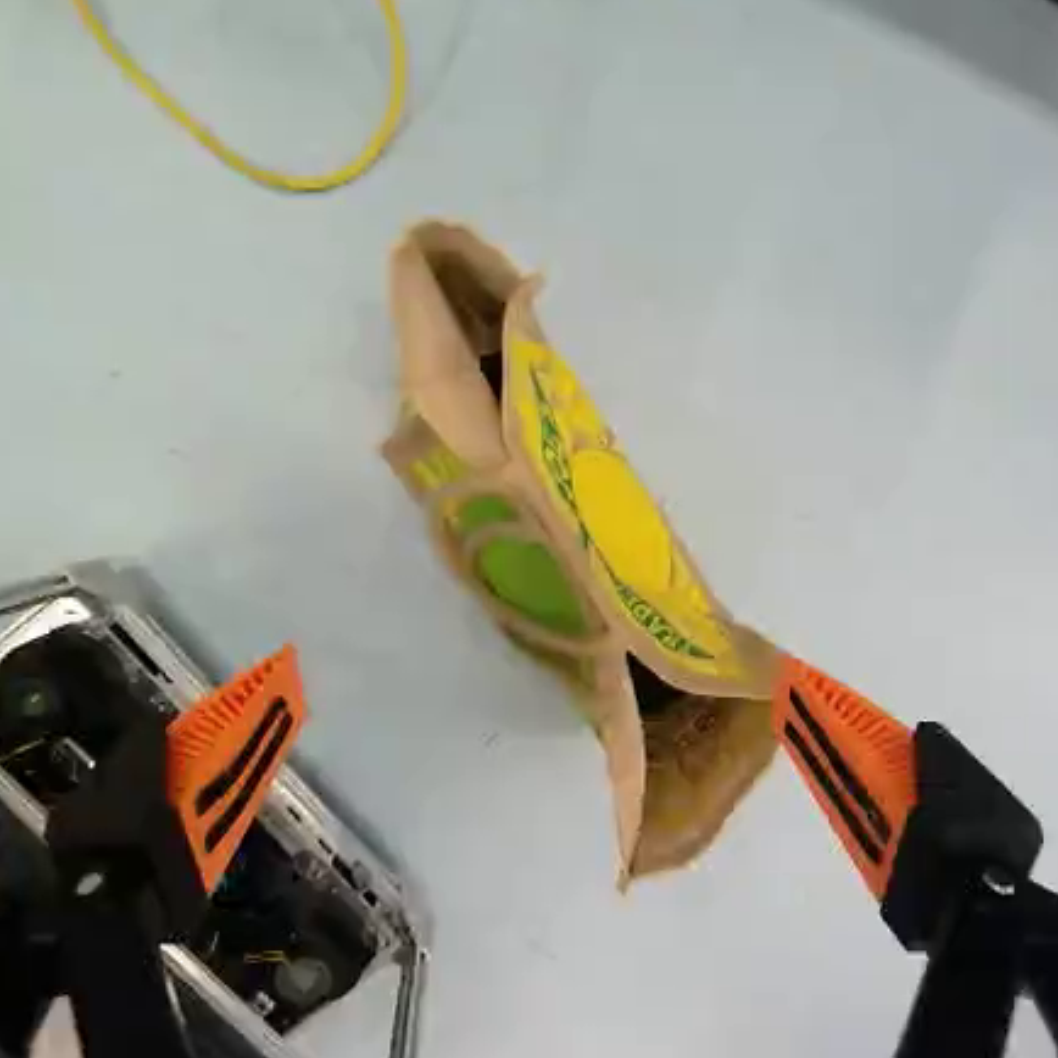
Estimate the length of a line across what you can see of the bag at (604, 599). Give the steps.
Physical span ≈ 44.6 cm
Edge pixels: (405, 240), (725, 815)
Span in the image = √((725 - 405)² + (815 - 240)²) = 658 px
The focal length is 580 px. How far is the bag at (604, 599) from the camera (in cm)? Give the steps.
Distance from the camera = focal length × physical span / span in the image = 580 × 44.6 / 658 = 39.3 cm
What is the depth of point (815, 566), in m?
0.74
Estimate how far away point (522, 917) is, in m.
0.76
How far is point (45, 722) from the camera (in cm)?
52.7
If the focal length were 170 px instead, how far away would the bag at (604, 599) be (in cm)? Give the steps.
Distance from the camera = focal length × physical span / span in the image = 170 × 44.6 / 658 = 11.5 cm
